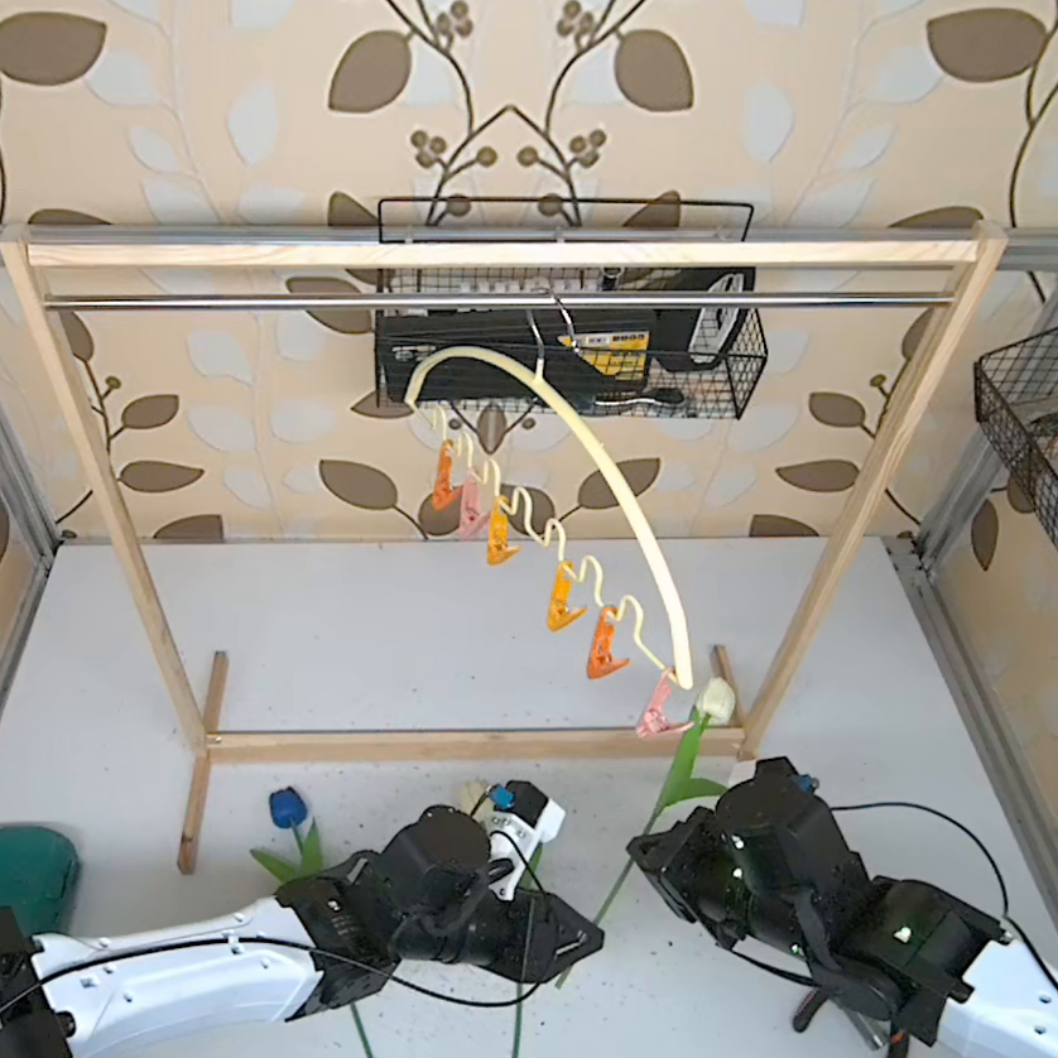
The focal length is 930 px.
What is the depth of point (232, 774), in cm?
101.2
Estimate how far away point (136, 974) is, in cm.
49.9
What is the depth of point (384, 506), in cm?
122.7
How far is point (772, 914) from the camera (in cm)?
62.5
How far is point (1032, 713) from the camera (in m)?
1.08
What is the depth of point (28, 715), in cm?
108.9
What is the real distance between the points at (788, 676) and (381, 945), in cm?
49.1
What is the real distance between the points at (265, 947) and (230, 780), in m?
0.46
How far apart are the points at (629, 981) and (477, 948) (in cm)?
25.9
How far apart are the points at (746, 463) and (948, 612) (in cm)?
33.9
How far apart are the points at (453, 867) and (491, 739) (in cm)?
38.3
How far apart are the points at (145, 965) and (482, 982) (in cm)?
44.7
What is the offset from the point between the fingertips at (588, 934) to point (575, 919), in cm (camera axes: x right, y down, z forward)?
-1.7, -2.3, -3.6
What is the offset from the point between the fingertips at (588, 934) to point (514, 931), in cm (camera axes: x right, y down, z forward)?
-6.8, -2.7, -7.4
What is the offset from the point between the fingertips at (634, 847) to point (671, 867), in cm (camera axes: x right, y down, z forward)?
0.3, -1.0, -11.1
